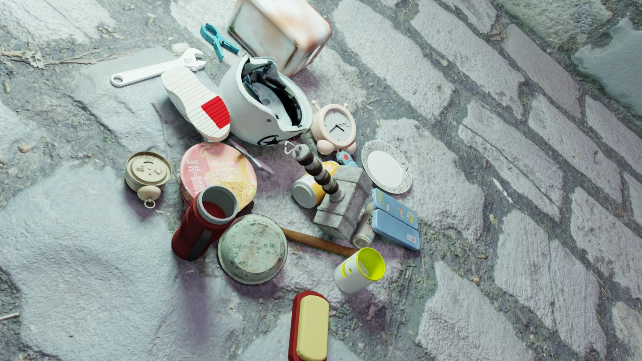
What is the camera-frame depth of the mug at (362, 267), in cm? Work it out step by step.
Opposite edges: (335, 283), (382, 258)
Real size across the line of sight ≈ 12.9 cm
Size in the image = √((382 − 335)² + (283 − 258)²) = 53 px
Focal length ≈ 460 px
Distance from the camera = focal length × real size / size in the image = 460 × 12.9 / 53 = 112.0 cm
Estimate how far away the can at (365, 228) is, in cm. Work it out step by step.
Opposite edges: (373, 204), (355, 247)
Real size across the line of sight ≈ 12.6 cm
Size in the image = √((373 − 355)² + (247 − 204)²) = 47 px
Distance from the camera = focal length × real size / size in the image = 460 × 12.6 / 47 = 123.3 cm
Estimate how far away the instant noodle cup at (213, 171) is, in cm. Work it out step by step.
Opposite edges: (179, 177), (256, 177)
Real size across the line of sight ≈ 17.5 cm
Size in the image = 256 − 179 = 77 px
Distance from the camera = focal length × real size / size in the image = 460 × 17.5 / 77 = 104.5 cm
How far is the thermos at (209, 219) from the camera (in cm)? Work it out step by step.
Opposite edges: (228, 188), (180, 257)
Real size across the line of sight ≈ 16.5 cm
Size in the image = √((228 − 180)² + (257 − 188)²) = 84 px
Distance from the camera = focal length × real size / size in the image = 460 × 16.5 / 84 = 90.4 cm
